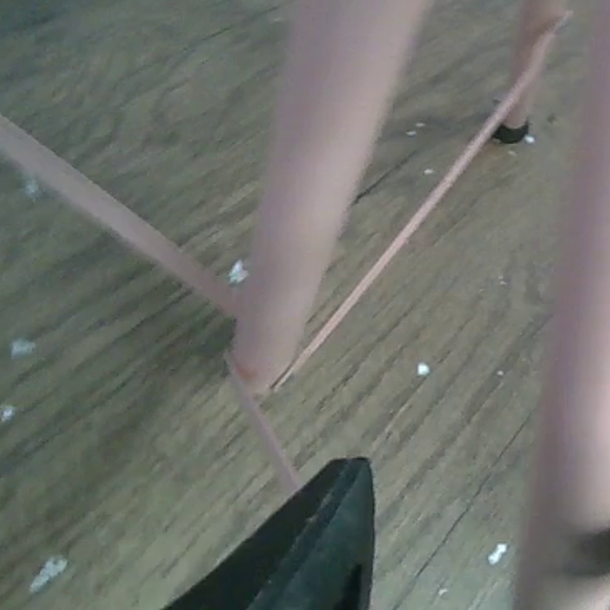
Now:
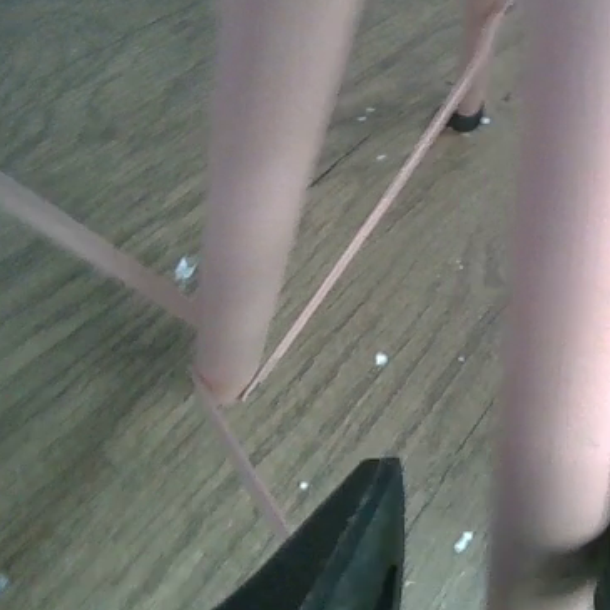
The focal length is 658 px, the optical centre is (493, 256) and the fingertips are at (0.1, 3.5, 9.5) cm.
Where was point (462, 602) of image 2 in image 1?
out of view
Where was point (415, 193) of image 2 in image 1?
[460, 207]
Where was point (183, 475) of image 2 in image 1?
[231, 473]
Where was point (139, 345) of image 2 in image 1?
[194, 343]
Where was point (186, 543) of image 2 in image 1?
[232, 539]
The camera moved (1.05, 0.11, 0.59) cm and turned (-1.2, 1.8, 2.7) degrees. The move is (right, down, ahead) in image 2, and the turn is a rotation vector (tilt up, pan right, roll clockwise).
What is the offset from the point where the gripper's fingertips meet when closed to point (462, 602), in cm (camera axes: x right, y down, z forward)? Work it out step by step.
In image 1: out of view, so can't triangulate
Depth by eye ≈ 23.7 cm
Right of the camera = (x - centre x) × depth / focal length = (462 - 493) × 23.7 / 658 = -1.1 cm
Down from the camera = (y - centre y) × depth / focal length = (602 - 256) × 23.7 / 658 = 12.5 cm
Offset = (right, down, depth) - fingertips = (-1.1, 12.5, 23.7) - (0.1, 3.5, 9.5) = (-1.2, 9.0, 14.2) cm
Between the fingers? no
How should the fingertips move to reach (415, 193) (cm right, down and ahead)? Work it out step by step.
In image 1: (460, 207)
Lens distortion: small
With the camera's turn undone = (460, 207) rotated by (1.2, -1.8, -2.7) degrees = (437, 195)
Parallax in x = 437 - 415 = 22 px
Pixels from centre = 437 - 493 = -56 px
Depth = (focal length × move right - pixels from centre × move ahead) / parallax = (658 × 1.05 - (-56) × 0.59) / 22 = (690.9 - (-33.04)) / 22 = 723.94 / 22 = 32.9 cm
Right of the camera = (x - centre x) × depth / focal length = (415 - 493) × 32.9 / 658 = -3.9 cm
Down from the camera = (y - centre y) × depth / focal length = (193 - 256) × 32.9 / 658 = -3.1 cm
Offset = (right, down, depth) - fingertips = (-3.9, -3.1, 32.9) - (0.1, 3.5, 9.5) = (-4.0, -6.6, 23.4) cm
Between the fingers? no
